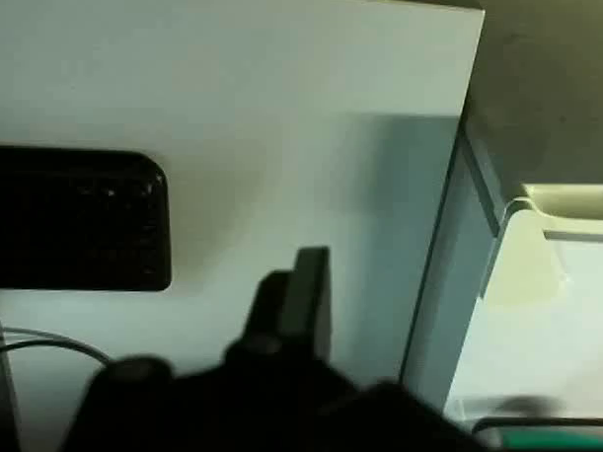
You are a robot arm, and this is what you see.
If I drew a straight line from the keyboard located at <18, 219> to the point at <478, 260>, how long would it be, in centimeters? Looks like 47.6cm.
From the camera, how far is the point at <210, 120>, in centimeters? It's about 74.0cm away.
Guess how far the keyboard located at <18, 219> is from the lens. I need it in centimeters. Maybe 79.7cm.
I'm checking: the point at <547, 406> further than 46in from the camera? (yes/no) No
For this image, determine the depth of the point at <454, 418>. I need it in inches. 31.6in, roughly.
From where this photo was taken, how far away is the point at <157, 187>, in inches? The point at <157, 187> sits about 30.4in away.
